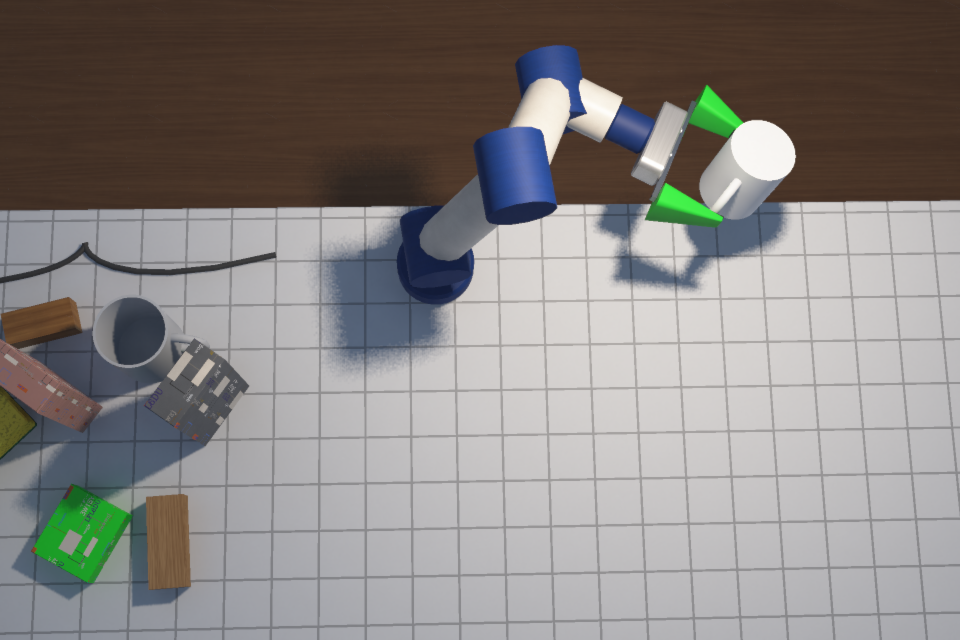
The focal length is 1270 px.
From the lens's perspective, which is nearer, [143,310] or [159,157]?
[143,310]

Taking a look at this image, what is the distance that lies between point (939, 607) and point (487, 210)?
71.8 cm

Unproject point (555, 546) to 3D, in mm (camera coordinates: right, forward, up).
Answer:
(86, 1450, -259)

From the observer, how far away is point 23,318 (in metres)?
1.456

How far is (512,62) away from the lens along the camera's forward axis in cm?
229.5

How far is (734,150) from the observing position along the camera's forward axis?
52.17 inches

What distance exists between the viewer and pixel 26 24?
2281mm

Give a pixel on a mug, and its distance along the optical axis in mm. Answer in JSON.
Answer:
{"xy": [139, 338], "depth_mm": 1481}

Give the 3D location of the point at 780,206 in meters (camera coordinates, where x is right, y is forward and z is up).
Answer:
(0.366, 1.544, 0.138)

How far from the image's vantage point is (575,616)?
1.434 metres

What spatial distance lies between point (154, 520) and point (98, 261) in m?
0.316

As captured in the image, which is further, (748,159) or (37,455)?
(37,455)

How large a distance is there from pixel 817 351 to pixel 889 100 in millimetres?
969

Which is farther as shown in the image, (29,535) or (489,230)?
(29,535)

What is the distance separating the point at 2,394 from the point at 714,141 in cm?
134.1

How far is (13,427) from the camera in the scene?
4.658ft

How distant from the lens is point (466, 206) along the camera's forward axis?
1269 millimetres

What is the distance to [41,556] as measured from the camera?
1401 millimetres
